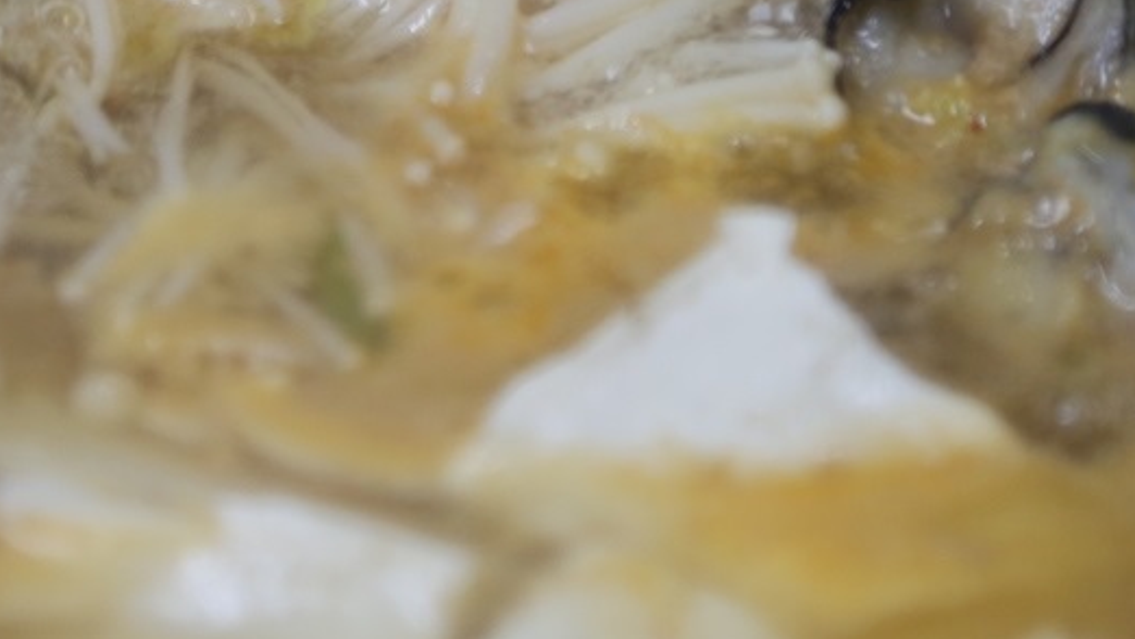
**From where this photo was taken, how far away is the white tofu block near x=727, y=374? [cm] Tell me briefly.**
About 31.8 cm.

